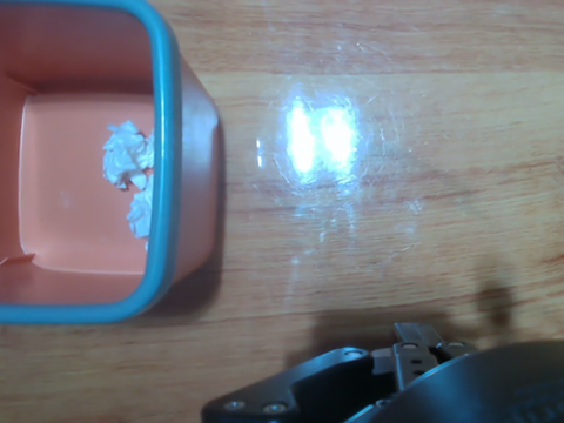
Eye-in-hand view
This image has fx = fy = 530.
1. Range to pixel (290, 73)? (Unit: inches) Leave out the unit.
15.7
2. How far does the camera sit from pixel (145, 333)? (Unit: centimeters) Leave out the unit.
40.6
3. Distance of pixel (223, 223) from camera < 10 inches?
Nope.
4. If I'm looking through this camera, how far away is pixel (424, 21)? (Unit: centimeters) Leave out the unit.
39.0
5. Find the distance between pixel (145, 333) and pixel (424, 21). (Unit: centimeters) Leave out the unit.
31.1
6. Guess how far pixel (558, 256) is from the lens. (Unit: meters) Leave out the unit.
0.380
